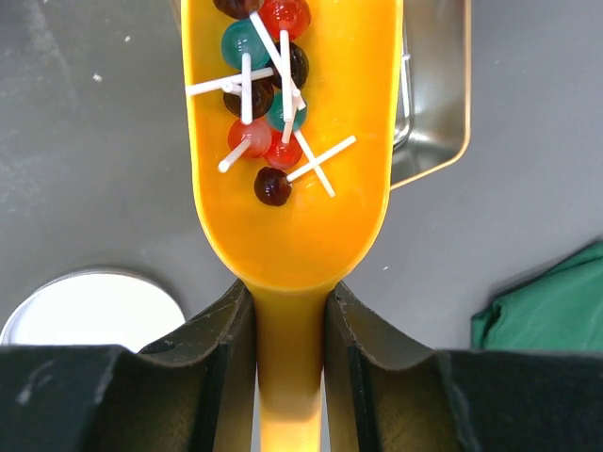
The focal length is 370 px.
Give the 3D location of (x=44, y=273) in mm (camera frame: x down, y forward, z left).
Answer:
(21, 176, 124)

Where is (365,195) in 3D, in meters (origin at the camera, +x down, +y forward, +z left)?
(-0.011, 0.120, -0.021)

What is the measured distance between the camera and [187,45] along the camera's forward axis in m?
0.098

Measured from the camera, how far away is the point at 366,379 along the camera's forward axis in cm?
6.0

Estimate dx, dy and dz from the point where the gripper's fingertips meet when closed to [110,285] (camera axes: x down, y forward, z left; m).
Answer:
(0.009, 0.039, 0.094)

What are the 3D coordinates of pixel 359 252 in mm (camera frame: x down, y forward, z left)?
(7, 112, -18)

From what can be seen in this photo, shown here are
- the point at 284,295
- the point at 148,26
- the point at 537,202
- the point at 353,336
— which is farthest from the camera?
the point at 537,202

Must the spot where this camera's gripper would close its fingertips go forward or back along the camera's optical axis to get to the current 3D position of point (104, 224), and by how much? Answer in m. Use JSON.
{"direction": "forward", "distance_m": 0.030}

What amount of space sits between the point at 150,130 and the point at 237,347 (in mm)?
127

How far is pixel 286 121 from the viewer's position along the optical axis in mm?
119

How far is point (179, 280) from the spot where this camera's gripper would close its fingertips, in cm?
8.6

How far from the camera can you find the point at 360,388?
6.6cm

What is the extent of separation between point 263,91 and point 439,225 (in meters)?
0.199

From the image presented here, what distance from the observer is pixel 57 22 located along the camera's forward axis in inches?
5.67

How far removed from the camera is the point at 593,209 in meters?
0.346

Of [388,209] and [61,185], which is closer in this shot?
[61,185]

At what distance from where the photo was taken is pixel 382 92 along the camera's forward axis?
108 millimetres

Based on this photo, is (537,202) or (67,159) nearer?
(67,159)

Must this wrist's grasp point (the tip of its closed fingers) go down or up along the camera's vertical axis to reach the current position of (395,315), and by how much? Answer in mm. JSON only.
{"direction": "down", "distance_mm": 48}

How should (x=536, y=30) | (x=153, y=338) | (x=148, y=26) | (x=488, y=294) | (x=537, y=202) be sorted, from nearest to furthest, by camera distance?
(x=148, y=26), (x=153, y=338), (x=536, y=30), (x=537, y=202), (x=488, y=294)

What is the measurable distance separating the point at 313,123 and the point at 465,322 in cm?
27.8

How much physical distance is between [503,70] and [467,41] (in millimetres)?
100

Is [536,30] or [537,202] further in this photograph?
[537,202]

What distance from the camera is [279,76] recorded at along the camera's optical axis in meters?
0.114

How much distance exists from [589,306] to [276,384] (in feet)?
1.278

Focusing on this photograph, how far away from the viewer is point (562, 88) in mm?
270

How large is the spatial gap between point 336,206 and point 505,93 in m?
0.196
